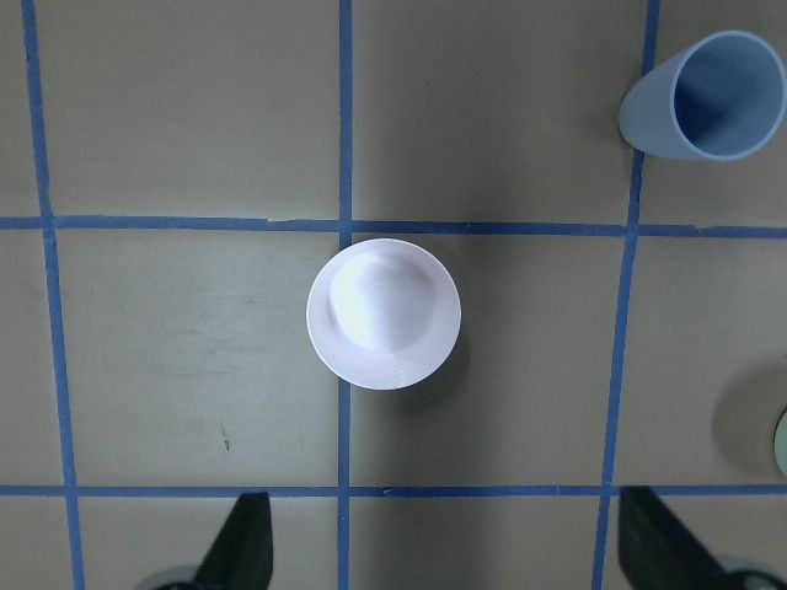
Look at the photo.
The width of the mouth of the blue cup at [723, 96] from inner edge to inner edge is 2.8 inches.
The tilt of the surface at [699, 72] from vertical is 6 deg.
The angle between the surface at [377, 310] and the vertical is 89 deg.
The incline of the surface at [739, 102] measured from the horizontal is 82 deg.
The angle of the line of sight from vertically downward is 11 deg.
